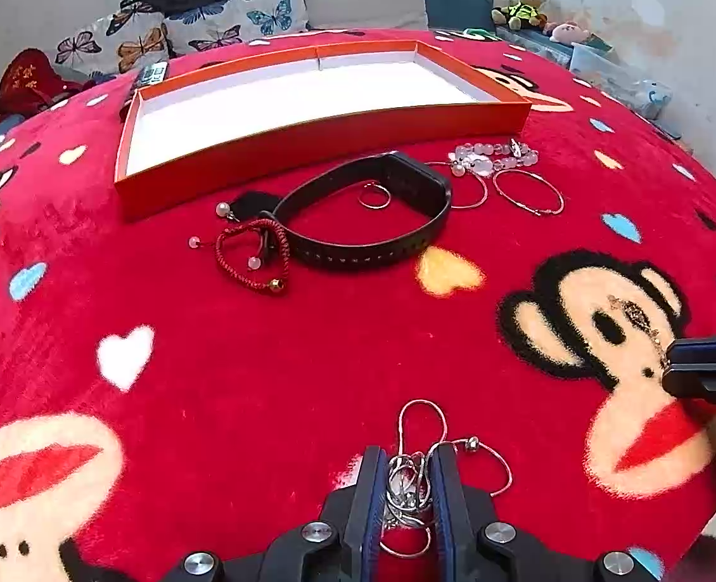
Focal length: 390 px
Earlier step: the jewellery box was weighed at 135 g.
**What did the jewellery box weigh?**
135 g

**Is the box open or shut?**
The box is open at the top.

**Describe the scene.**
A gripper is over a tangled silver chain on a red blanket printed with monkey faces and hearts. Further back are a black wristband, some bracelets and other jewellery, and a shallow box with a white inside. Butterfly-print cushions and some soft toys are in the background.

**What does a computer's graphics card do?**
It renders images for the display.

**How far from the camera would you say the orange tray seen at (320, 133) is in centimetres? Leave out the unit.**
22.5

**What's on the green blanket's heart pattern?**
The blanket is red, not green.

